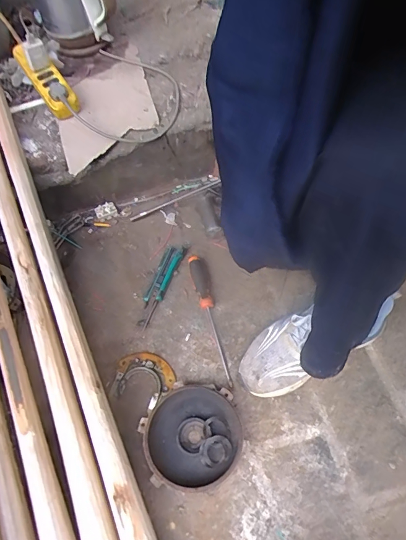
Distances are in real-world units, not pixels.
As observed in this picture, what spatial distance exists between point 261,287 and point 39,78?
0.600 meters

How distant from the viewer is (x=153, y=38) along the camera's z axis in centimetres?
88.6

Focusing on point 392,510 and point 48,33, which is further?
point 48,33

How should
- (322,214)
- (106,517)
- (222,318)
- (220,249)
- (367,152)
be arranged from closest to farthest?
(367,152), (322,214), (106,517), (222,318), (220,249)

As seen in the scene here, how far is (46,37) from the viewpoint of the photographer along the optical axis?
0.851m

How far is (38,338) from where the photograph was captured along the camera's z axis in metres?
0.621

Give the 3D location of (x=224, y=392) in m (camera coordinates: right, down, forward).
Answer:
(0.036, 0.199, 0.619)

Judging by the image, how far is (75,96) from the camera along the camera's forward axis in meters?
0.749

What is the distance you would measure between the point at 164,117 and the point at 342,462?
2.290 feet

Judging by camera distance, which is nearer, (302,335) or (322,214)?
(322,214)

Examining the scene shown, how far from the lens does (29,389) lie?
0.578 m

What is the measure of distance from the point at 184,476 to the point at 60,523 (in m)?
0.177

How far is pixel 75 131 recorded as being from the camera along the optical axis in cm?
75.0

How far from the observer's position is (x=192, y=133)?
782mm

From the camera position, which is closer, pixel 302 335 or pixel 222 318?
pixel 302 335

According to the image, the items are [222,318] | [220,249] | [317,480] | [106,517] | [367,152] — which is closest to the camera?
[367,152]

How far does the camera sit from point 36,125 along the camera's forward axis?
77.7cm

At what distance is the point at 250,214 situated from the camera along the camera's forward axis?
329 mm

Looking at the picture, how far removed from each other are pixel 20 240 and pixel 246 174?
0.529 m

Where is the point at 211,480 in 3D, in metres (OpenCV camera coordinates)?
(0.014, 0.321, 0.577)

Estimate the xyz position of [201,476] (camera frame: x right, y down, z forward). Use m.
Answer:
(-0.002, 0.314, 0.576)

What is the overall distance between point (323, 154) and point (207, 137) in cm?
60.7

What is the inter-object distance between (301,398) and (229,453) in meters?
0.148
